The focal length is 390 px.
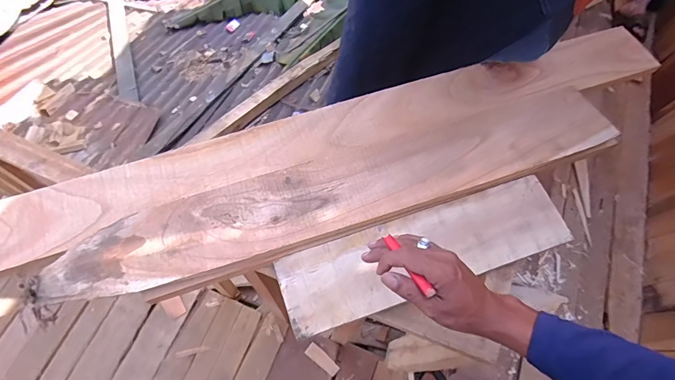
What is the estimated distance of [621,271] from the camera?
1.406 m

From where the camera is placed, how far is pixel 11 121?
6.905 feet

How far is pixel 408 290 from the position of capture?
394 mm

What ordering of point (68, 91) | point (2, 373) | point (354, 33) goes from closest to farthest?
point (354, 33) → point (2, 373) → point (68, 91)

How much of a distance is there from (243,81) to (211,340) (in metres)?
1.670

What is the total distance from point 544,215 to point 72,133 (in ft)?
7.576

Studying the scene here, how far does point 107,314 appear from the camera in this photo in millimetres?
1275

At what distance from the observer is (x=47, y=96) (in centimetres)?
225.8

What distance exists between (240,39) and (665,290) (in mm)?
2629

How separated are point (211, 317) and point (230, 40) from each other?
2053 mm

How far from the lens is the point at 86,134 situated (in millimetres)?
2097

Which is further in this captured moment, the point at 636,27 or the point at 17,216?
the point at 636,27

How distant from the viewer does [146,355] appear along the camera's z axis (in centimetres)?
124.0

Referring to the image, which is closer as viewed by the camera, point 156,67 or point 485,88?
point 485,88

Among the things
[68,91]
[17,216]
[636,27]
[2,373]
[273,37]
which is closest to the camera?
[17,216]

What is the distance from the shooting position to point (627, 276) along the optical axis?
4.592 feet

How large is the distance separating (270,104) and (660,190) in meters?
1.881

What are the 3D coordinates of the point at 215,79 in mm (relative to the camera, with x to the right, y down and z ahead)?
(-750, -675, 2400)

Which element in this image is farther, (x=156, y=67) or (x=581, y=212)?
(x=156, y=67)

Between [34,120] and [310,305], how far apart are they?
90.99 inches

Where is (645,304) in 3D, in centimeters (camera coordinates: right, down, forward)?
(106.4, 39.7, 135.2)

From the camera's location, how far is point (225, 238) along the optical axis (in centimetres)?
57.0

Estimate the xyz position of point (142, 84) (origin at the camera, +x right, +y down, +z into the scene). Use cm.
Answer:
(-120.9, -65.6, 242.9)
